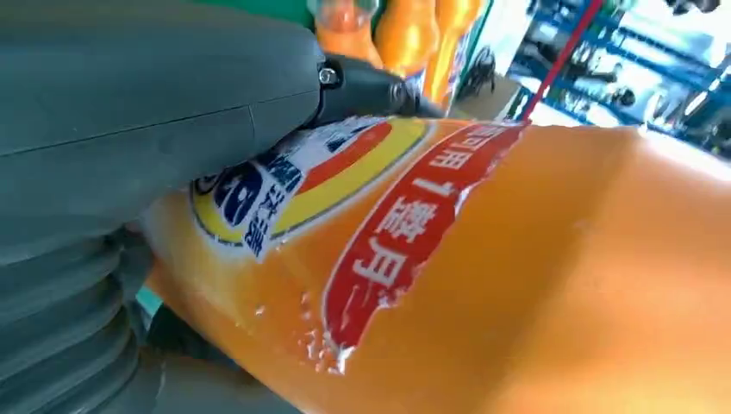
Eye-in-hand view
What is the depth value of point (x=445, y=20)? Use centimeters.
44.5
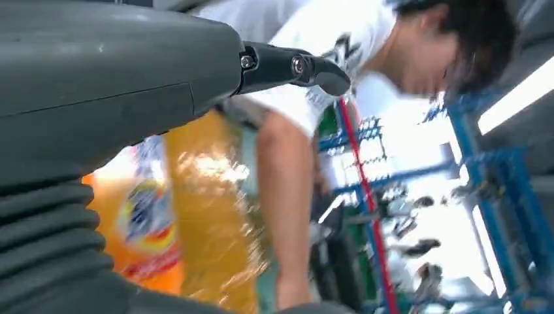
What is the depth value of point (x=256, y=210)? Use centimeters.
57.6
